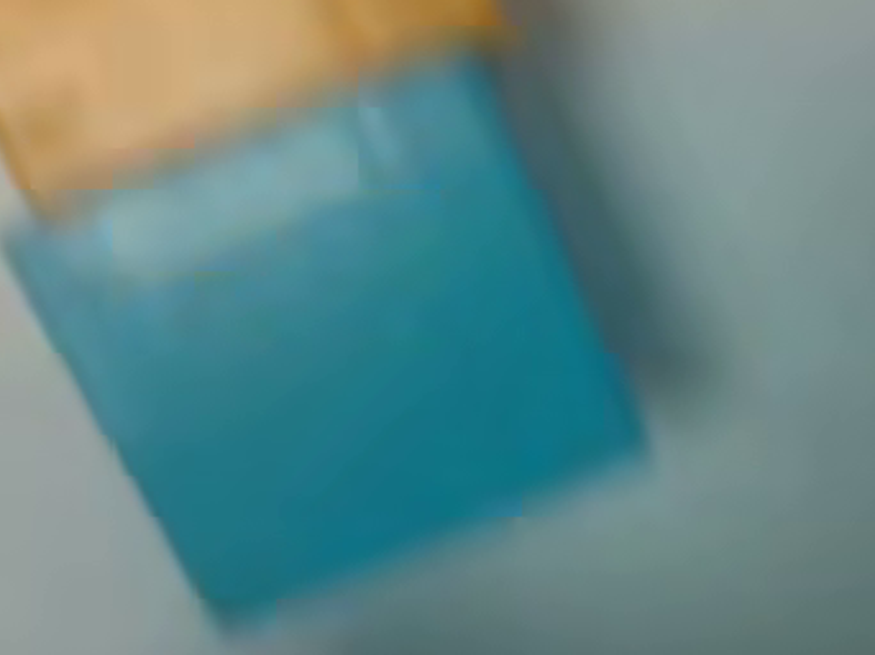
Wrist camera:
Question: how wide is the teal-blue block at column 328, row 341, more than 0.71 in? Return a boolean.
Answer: True

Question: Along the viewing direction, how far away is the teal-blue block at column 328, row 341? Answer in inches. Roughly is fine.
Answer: Roughly 5 in

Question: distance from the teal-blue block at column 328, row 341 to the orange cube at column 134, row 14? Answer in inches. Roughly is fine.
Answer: Roughly 1 in

